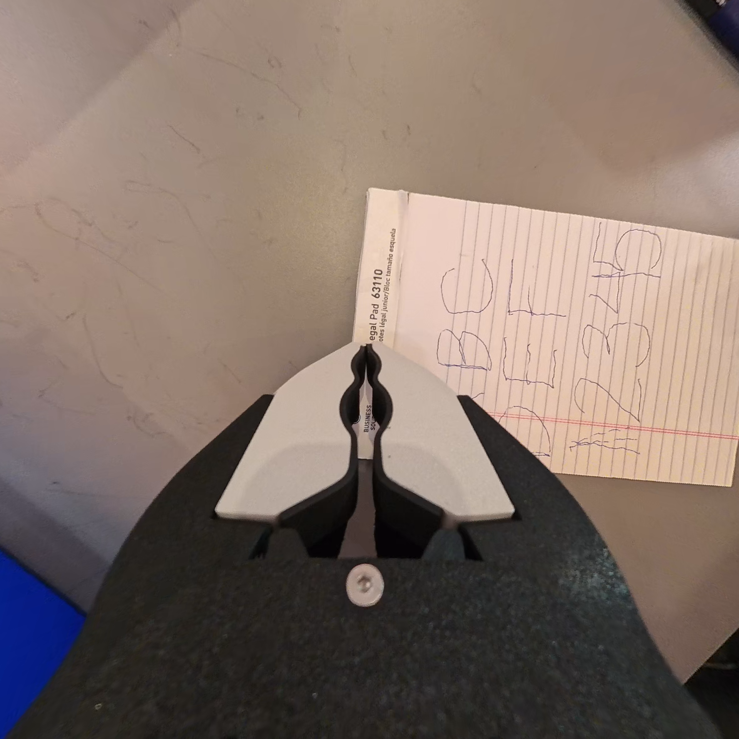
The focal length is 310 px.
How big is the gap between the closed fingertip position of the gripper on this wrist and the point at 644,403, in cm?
14.8

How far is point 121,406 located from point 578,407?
0.733 feet

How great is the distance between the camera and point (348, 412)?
0.10 meters

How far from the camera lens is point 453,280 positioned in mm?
153

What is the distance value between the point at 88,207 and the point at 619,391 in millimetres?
270

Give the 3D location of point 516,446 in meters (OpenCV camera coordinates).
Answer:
(0.037, 0.019, 0.078)

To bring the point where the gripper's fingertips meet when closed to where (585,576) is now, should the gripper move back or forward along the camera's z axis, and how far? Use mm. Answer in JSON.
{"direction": "back", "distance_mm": 90}

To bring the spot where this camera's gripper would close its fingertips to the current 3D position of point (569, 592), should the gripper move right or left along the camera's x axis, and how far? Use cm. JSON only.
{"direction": "right", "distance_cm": 3.4}

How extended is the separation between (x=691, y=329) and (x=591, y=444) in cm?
8.0

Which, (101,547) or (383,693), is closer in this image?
(383,693)

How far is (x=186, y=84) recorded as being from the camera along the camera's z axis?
141 mm

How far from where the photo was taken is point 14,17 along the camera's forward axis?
135 millimetres

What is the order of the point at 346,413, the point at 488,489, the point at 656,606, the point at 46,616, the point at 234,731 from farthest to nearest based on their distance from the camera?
the point at 656,606
the point at 46,616
the point at 346,413
the point at 488,489
the point at 234,731

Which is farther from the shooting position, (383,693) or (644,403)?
(644,403)

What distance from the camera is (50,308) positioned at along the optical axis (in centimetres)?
14.1

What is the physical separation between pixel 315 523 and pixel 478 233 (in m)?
0.15

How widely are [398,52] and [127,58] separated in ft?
0.40

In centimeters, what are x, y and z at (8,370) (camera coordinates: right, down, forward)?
(-16.3, 0.0, 14.0)

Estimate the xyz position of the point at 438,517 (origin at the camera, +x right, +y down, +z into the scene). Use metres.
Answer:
(0.014, 0.030, 0.063)

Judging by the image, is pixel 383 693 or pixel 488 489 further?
pixel 488 489

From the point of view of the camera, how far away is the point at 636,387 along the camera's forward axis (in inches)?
6.33

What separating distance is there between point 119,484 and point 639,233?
0.931 ft

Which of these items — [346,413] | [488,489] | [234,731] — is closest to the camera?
[234,731]

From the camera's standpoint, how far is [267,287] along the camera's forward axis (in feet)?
0.48

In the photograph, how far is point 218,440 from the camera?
8.0 cm

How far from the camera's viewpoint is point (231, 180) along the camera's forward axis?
0.14 meters

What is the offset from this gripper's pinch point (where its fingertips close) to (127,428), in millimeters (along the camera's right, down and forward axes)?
(-112, 37, 2)
